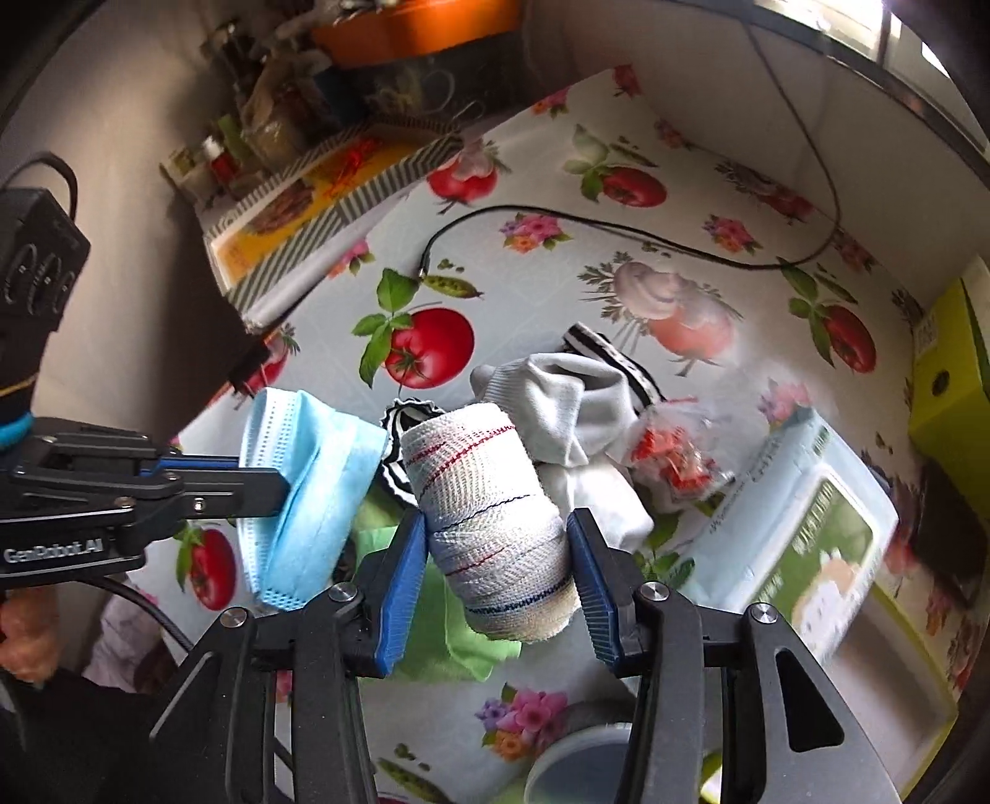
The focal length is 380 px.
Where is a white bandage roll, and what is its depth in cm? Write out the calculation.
Position in the image: (488, 493)
Edge pixels: (433, 558), (548, 497)
Apparent size = sqrt((548 - 433)**2 + (558 - 497)**2) = 130 px
Actual size ~ 4.1 cm
Depth = focal length * actual size / apparent size = 380 * 4.1 / 130 = 12.0 cm
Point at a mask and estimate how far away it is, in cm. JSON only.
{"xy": [310, 470], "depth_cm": 12.9}
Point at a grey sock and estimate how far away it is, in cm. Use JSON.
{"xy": [557, 395], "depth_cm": 18.0}
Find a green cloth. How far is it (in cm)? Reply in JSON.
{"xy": [458, 631], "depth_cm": 14.4}
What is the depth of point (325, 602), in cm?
7.3
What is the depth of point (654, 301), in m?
0.249
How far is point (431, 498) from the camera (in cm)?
11.5
